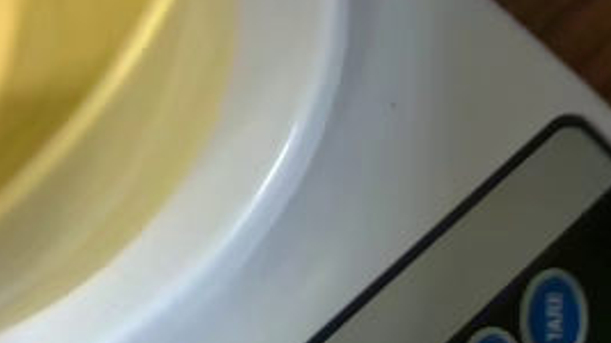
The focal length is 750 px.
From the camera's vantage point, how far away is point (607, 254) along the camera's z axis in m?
0.118

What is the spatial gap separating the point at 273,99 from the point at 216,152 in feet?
0.040

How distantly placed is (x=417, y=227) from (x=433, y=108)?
22mm

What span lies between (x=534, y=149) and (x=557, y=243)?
0.056 feet

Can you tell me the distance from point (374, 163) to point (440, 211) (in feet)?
0.046

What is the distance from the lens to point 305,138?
0.121m

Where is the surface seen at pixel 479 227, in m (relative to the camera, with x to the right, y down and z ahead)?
(0.029, 0.009, 0.122)

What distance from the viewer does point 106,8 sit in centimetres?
12.5

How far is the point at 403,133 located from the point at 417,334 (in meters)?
0.035

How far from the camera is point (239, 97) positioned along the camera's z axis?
0.119 m

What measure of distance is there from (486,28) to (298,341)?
2.55 inches

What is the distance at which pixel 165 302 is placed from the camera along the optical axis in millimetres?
113

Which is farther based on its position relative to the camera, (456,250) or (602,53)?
(602,53)

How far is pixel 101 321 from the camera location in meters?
0.112

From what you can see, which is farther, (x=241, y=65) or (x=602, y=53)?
(x=602, y=53)

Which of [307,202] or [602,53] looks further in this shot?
[602,53]

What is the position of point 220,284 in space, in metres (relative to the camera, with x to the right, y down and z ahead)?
(-0.013, 0.018, 0.119)

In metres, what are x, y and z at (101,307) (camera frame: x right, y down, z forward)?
(-0.029, 0.020, 0.113)

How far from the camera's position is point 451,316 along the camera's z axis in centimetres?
11.8

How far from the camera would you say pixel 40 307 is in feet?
0.371

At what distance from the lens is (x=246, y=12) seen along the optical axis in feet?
0.404
